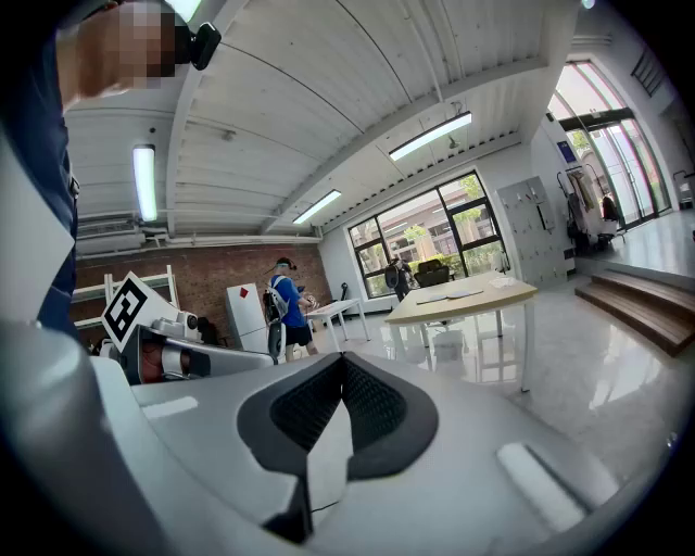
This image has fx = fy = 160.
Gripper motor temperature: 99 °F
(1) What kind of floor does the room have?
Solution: Shiny, pale floor
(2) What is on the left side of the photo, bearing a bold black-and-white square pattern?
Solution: A fiducial marker
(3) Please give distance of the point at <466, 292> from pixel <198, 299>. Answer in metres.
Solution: 3.75
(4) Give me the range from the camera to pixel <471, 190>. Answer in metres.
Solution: 2.75
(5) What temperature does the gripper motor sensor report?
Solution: 99 °F
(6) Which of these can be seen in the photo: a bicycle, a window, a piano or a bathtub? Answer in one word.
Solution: Window
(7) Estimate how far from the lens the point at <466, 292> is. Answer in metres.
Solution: 1.04
